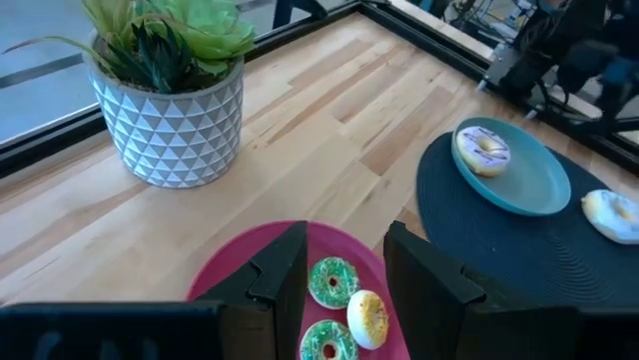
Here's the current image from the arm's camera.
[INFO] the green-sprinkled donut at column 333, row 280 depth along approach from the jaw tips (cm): 16.7
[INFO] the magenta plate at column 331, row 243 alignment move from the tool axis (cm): left by 0.1, down by 11.7
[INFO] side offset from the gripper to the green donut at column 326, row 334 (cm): left by 0.6
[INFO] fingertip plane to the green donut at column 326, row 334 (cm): 12.0
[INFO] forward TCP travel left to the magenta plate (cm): 19.7
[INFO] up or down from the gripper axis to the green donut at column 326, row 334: down
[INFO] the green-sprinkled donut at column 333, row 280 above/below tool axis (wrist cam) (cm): down by 14.1
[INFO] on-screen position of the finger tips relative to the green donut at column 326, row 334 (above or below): above
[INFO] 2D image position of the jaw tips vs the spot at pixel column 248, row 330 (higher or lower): higher
